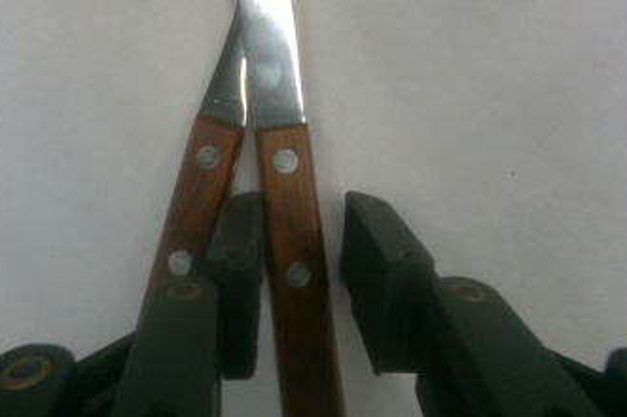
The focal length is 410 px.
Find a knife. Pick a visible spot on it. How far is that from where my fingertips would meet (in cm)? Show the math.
Where the fingertips would meet: pixel (299, 221), depth ≈ 11.2 cm
Knife: pixel (309, 383), depth ≈ 8.3 cm
Forward = object depth - fingertip depth = 8.3 - 11.2 = -2.9 cm
Right of the fingertips ≈ 0.0 cm
Down from the fingertips ≈ 3.1 cm
Distance = √(forward² + right² + down²) = √((-2.9)² + 0.0² + 3.1²) = 4.2 cm
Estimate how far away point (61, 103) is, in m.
0.115
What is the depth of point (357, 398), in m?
0.109
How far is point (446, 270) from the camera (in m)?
0.111
